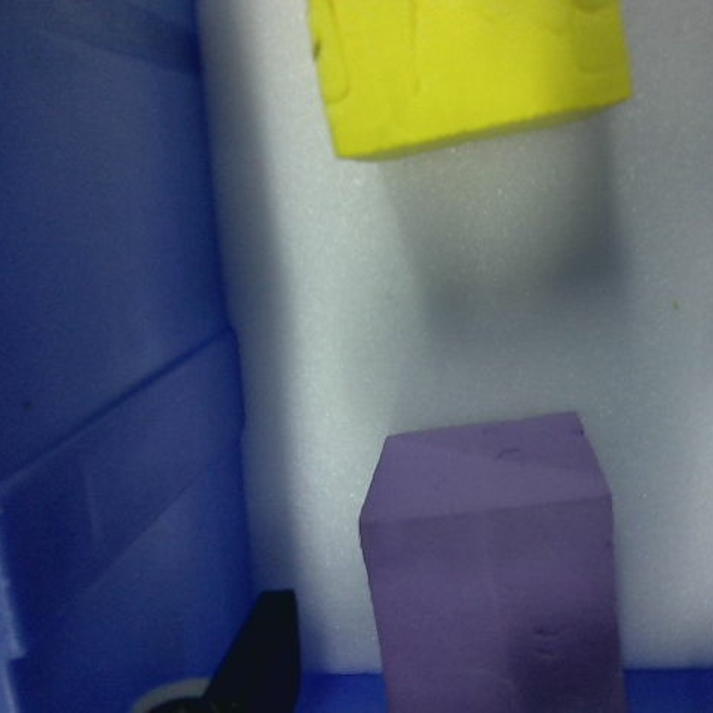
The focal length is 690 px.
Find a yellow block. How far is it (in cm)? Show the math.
Pixel: (470, 67)
Endpoints: (318, 79), (630, 79)
Size in the image = 630 - 318 = 312 px
Actual size: about 5.9 cm
Distance = focal length * actual size / size in the image = 690 * 5.9 / 312 = 13.0 cm
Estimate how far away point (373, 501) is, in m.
0.168
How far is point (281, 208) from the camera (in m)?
0.195
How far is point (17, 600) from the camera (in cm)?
11.5
